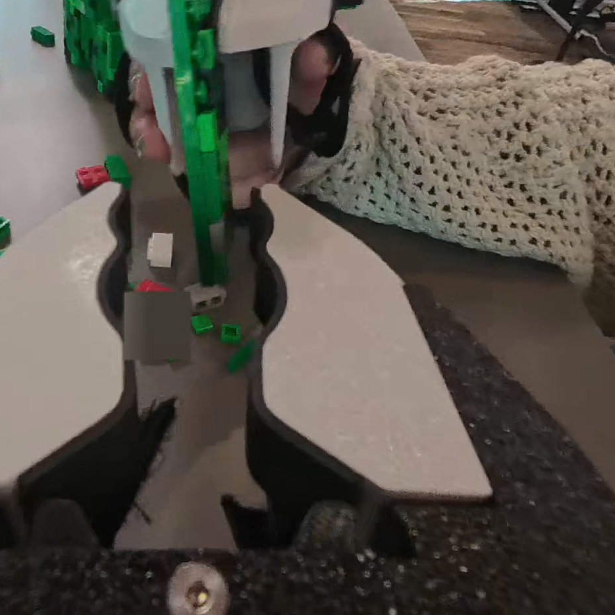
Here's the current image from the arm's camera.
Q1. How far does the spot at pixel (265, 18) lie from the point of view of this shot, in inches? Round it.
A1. 5 inches

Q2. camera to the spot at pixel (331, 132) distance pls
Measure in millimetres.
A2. 192 millimetres

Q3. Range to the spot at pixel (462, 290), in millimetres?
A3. 283 millimetres

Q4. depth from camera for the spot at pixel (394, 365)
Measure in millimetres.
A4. 85 millimetres

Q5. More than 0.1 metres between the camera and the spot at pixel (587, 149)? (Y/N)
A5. Y

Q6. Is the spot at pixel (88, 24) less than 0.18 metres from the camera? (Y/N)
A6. N

